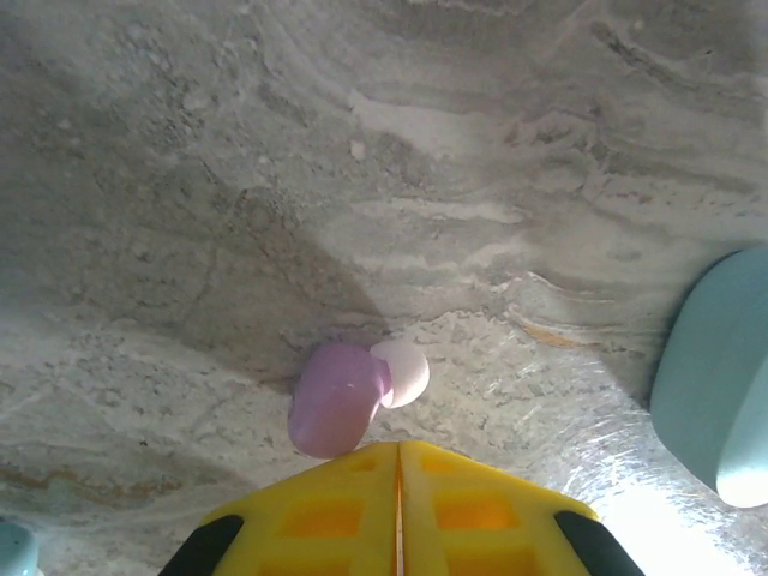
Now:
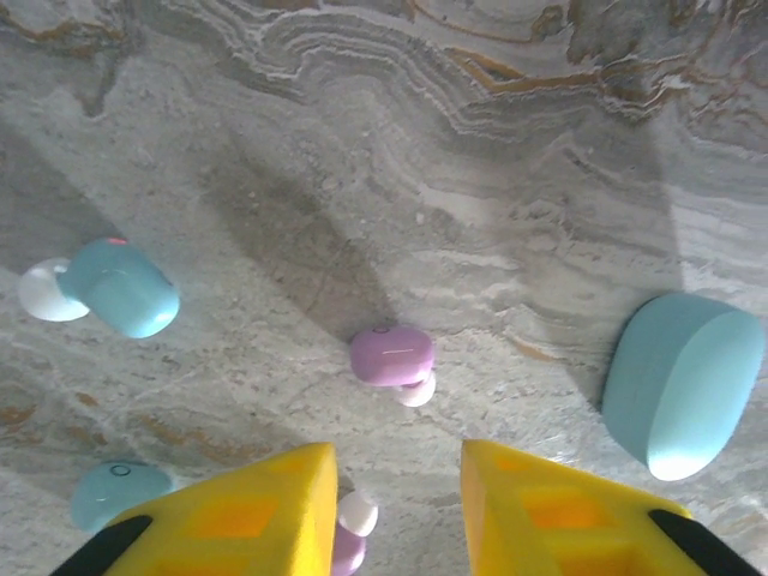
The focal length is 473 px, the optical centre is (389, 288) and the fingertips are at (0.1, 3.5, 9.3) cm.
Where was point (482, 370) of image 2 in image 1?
[475, 366]
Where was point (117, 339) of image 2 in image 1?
out of view
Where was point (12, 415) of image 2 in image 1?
out of view
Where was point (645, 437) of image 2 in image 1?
[717, 445]
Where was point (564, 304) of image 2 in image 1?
[595, 269]
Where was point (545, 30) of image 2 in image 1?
out of view
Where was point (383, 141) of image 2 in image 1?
[277, 20]
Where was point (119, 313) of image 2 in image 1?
out of view
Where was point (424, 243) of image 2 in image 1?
[369, 188]
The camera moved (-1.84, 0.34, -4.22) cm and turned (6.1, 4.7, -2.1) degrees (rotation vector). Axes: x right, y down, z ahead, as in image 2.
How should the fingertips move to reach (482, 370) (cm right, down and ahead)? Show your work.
Same point in image 1: (475, 366)
Lens distortion: small
Corrected for the turn = (475, 366) rotated by (-6.1, -4.7, 2.1) degrees = (433, 420)
Disparity in y = 420 - 370 = 50 px
Pixels from centre = 420 - 288 = 132 px
Depth = (focal length * move down - pixels from centre * move ahead) / disparity = (473 * 0.34 - 132 * (-4.22)) / 50 = (160.82 - (-557.04)) / 50 = 717.86 / 50 = 14.4 cm
Right of the camera = (x - centre x) * depth / focal length = (482 - 389) * 14.4 / 473 = 2.8 cm
Down from the camera = (y - centre y) * depth / focal length = (370 - 288) * 14.4 / 473 = 2.5 cm
From the fingertips = (right, down, depth) - fingertips = (2.8, 2.5, 14.4) - (0.1, 3.5, 9.3) = (2.7, -1.0, 5.1) cm
If I closed now, would that point be between the fingertips? no
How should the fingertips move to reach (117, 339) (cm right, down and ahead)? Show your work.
Same point in image 1: out of view, so can't triangulate
Depth by eye ~ 10.4 cm
Right of the camera = (x - centre x) * depth / focal length = (117 - 389) * 10.4 / 473 = -6.0 cm
Down from the camera = (y - centre y) * depth / focal length = (339 - 288) * 10.4 / 473 = 1.1 cm
From the fingertips = (right, down, depth) - fingertips = (-6.0, 1.1, 10.4) - (0.1, 3.5, 9.3) = (-6.1, -2.4, 1.1) cm
If I closed now, would that point be between the fingertips? no
